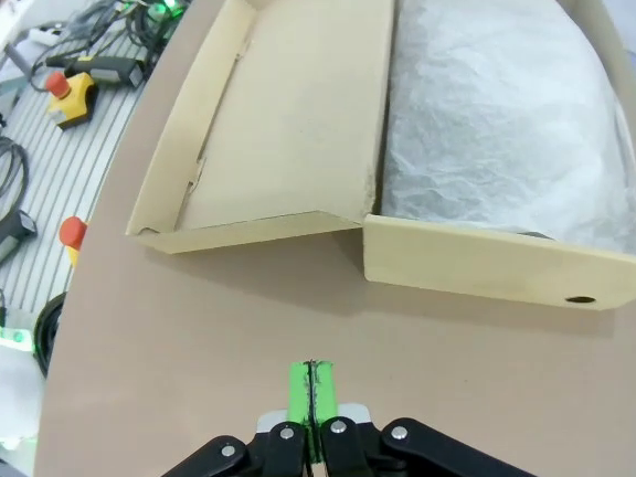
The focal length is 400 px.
closest to cam between pixel column 358, row 454 and pixel column 326, row 385?
pixel column 358, row 454
Say the depth of pixel column 250, row 451. Answer in metres. A rough figure will do.
0.09 m
Between pixel column 358, row 454 and pixel column 428, row 440, what's the distance, in metres? A rough figure will do.
0.02 m
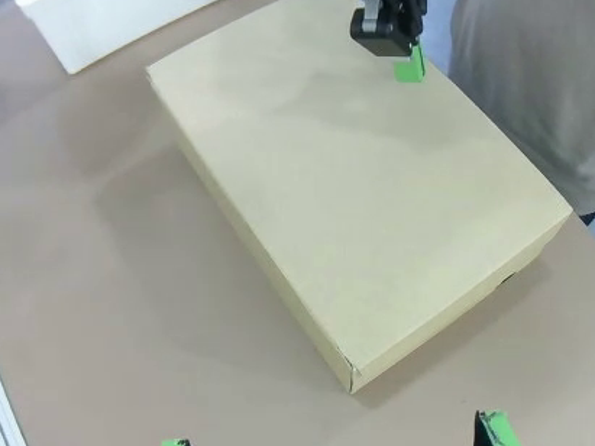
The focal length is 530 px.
closest to cam between the brown table at column 91, row 290 and the closed tan cardboard box at column 358, row 194?
the closed tan cardboard box
Say the depth of pixel column 592, row 284. Answer in metres. A rough figure will do.
0.42 m
Between the closed tan cardboard box at column 358, row 194 and the brown table at column 91, row 290, what's the distance, in metres? A rough figure will do.
0.32 m
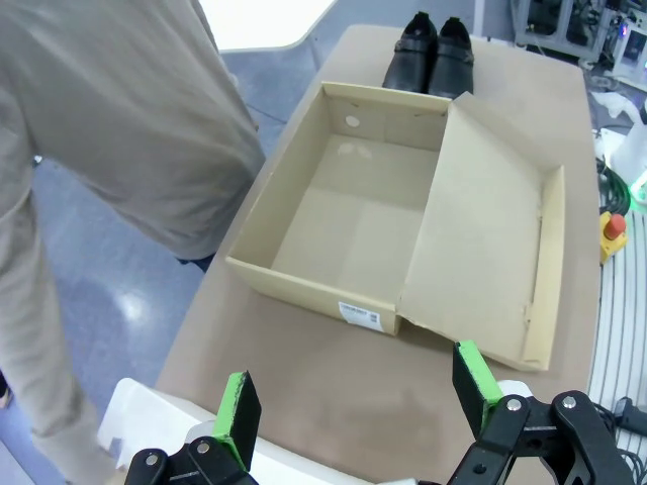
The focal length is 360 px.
Say the depth of the box at column 364, row 202. Answer in metres. A rough figure will do.
0.57 m
Between the box at column 364, row 202 and pixel column 288, row 373, what's the distance, in metres? A rough figure will do.
0.28 m
